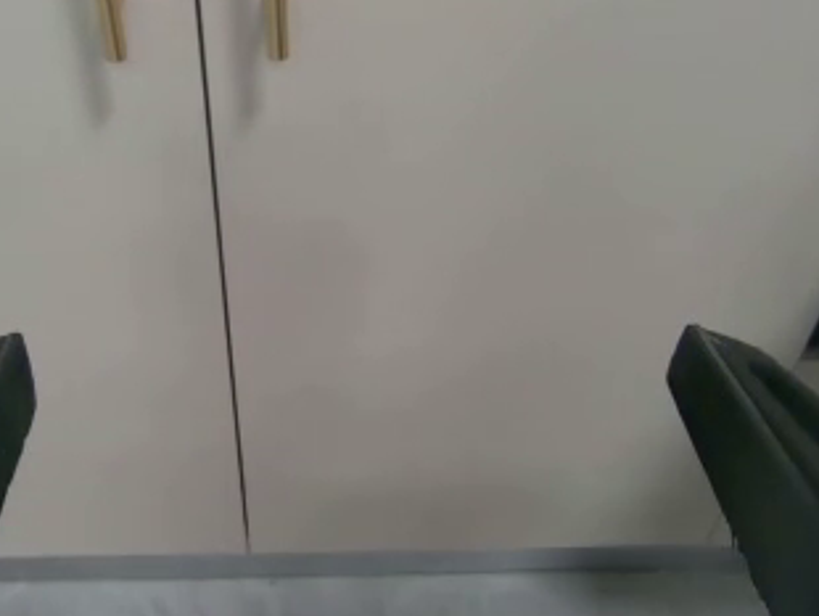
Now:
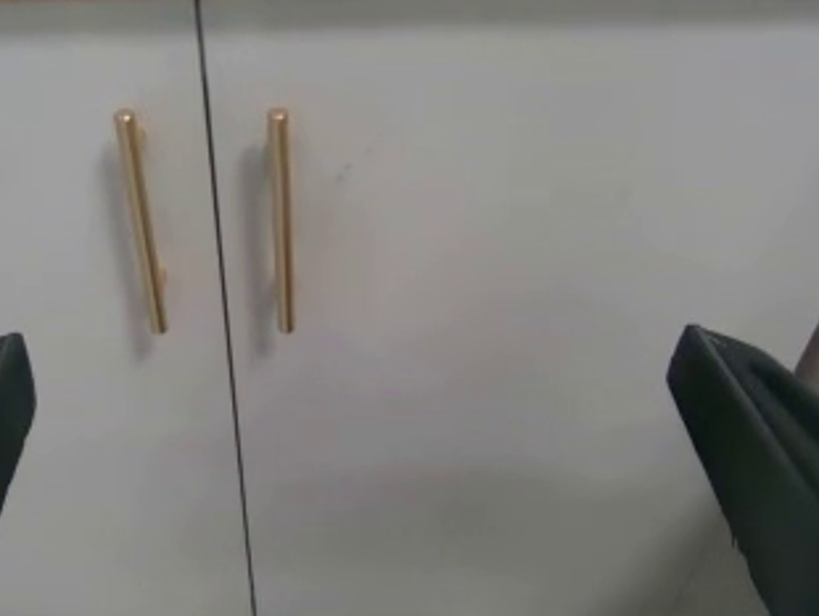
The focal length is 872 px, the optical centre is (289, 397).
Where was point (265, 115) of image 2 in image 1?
out of view
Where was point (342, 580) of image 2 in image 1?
[345, 450]
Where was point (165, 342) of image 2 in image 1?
[124, 85]
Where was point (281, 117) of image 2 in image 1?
out of view
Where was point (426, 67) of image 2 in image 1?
out of view
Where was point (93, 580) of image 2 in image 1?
[54, 447]
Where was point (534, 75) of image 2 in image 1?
out of view
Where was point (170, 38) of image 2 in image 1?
out of view
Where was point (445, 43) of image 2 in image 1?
out of view
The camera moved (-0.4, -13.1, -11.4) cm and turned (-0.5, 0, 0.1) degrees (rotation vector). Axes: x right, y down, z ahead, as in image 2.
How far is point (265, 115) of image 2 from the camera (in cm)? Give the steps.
Same point in image 1: out of view, so can't triangulate
Depth by eye ~ 47.2 cm
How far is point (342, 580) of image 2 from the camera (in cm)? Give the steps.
Same point in image 1: (345, 450)
Lens distortion: small
With the camera's turn undone = (345, 450) rotated by (0.5, 0, -0.1) degrees = (345, 442)
Disparity in y = 442 - 580 = -138 px
Pixels from centre = 442 - 397 = 45 px
Depth = (focal length * move down - pixels from centre * move ahead) / disparity = (872 * (-13.1) - 45 * (-11.4)) / (-138) = (-11423.2 - (-513)) / (-138) = -10910.2 / (-138) = 79.1 cm
